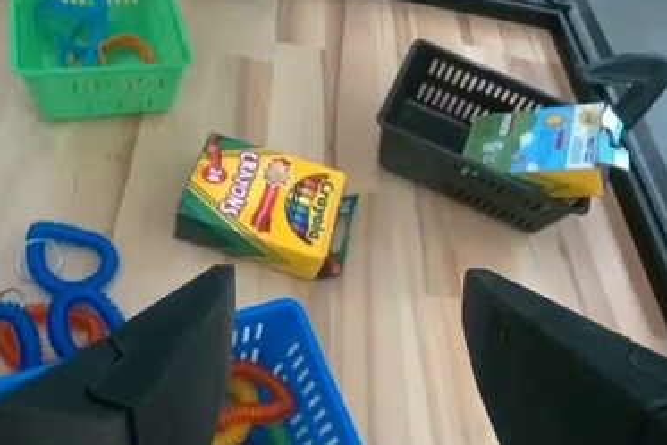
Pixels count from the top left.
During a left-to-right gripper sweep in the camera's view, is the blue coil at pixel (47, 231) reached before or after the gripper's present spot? before
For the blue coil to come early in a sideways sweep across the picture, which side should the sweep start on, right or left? left
